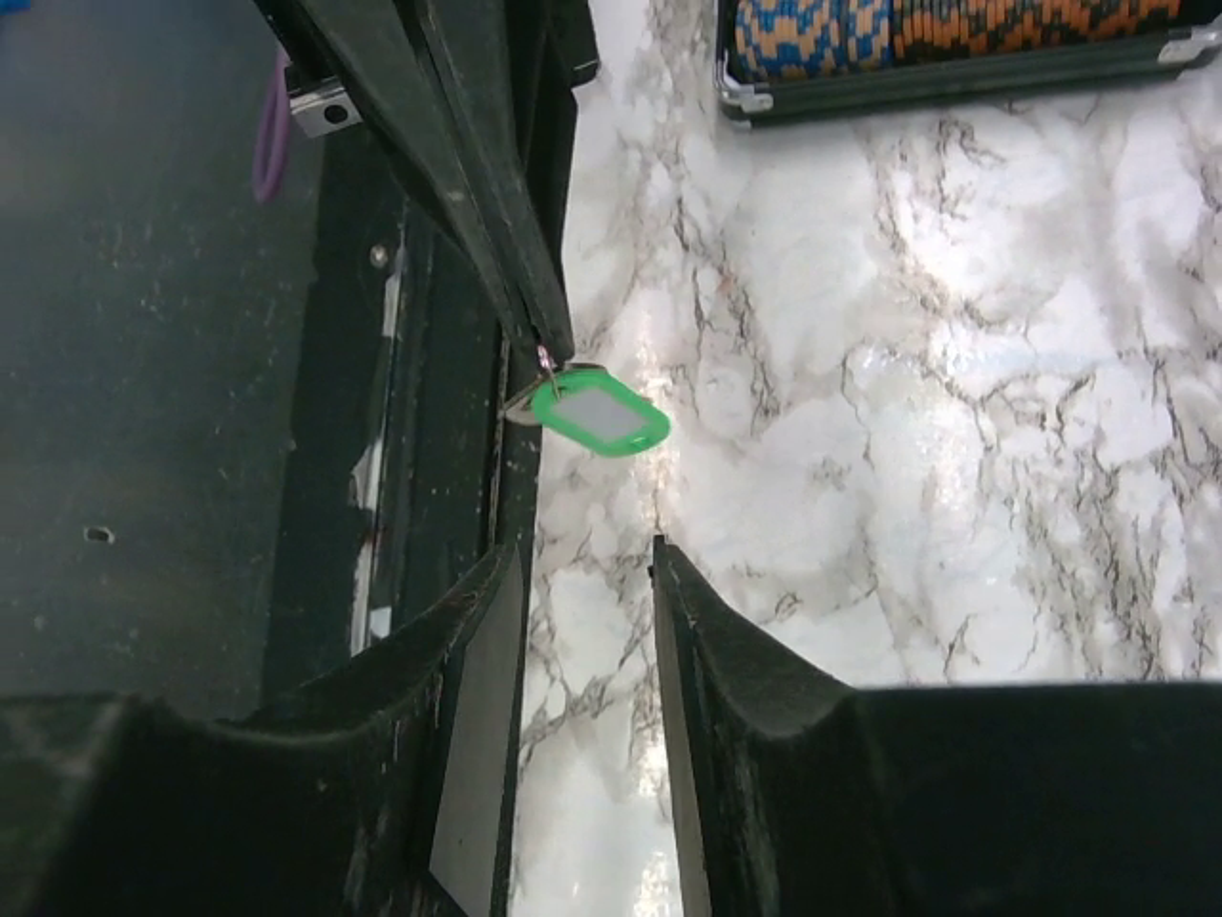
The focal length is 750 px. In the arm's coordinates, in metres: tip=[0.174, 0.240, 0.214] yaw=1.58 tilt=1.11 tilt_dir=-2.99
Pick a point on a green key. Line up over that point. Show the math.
Green key: pixel (587, 405)
Where the gripper would land: (726, 598)
Error right in the picture ≈ -0.004 m
Error up in the picture ≈ 0.036 m
Picture right, in the arm's axes = (cos(yaw), sin(yaw)) = (cos(1.58), sin(1.58)) = (-0.009, 1.000)
Picture up, in the arm's axes = (-sin(yaw), cos(yaw)) = (-1.000, -0.009)
Move = error right × picture right + error up × picture up = -0.004 × (-0.009, 1.000) + 0.036 × (-1.000, -0.009) = (-0.036, -0.004) m
Target = tip + move = (0.174, 0.240) + (-0.036, -0.004) = (0.138, 0.236) m
Distance to move = √((-0.036)² + (-0.004)²) = 0.036 m
Lined up to begin with (within 0.02 m)? 0.036 ≥ 0.02, so no
